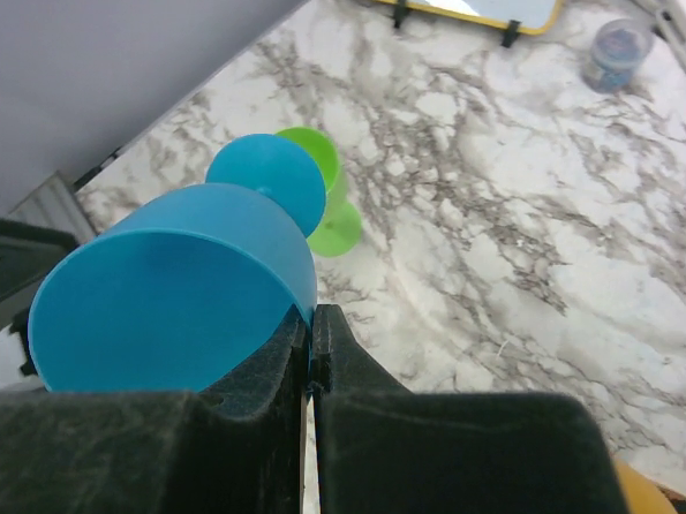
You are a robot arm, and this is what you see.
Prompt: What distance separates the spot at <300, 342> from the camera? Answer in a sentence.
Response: The z-distance from the camera to the spot at <300, 342> is 10.8 centimeters.

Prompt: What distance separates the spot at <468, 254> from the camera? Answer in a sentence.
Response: The z-distance from the camera to the spot at <468, 254> is 52.3 centimeters.

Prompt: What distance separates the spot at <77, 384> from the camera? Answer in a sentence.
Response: The z-distance from the camera to the spot at <77, 384> is 14.2 centimeters.

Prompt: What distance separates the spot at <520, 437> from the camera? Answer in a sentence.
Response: The z-distance from the camera to the spot at <520, 437> is 3.3 centimeters.

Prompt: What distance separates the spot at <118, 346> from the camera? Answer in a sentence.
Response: The z-distance from the camera to the spot at <118, 346> is 15.7 centimeters.

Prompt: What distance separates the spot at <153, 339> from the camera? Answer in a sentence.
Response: The z-distance from the camera to the spot at <153, 339> is 16.8 centimeters.

